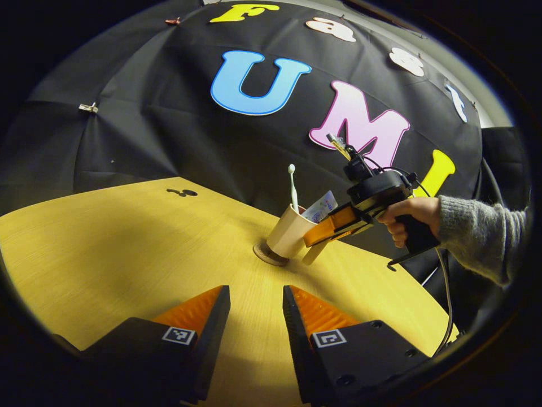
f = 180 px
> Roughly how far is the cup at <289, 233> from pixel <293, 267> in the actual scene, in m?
0.105 metres
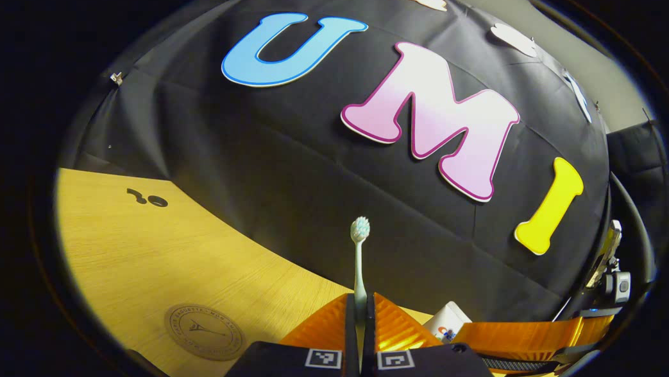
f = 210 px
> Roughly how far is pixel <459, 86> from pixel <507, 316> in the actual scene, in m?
0.757 metres
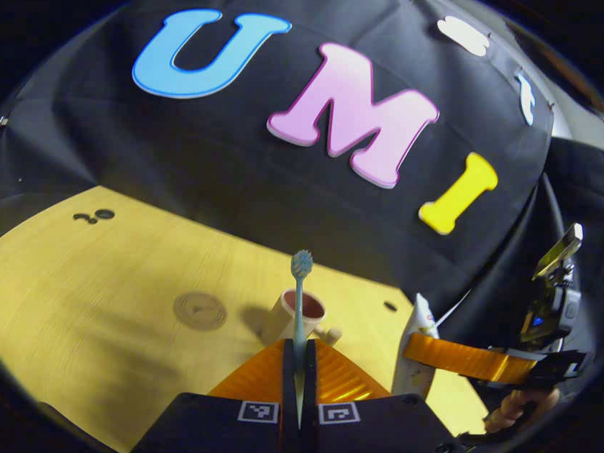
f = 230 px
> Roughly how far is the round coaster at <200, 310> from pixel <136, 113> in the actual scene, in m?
0.524 metres
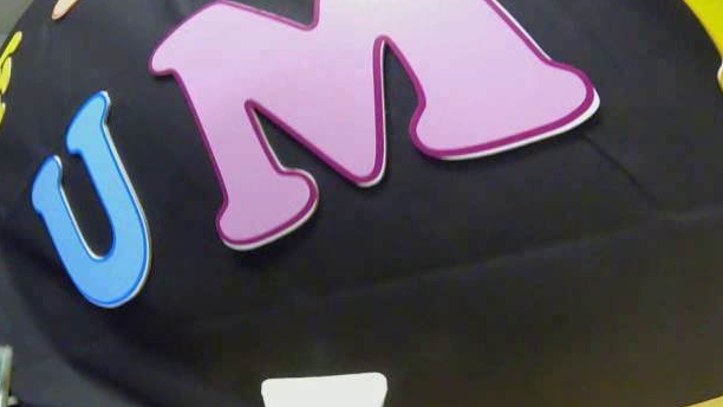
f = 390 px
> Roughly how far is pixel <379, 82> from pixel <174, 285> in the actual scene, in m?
0.363 metres
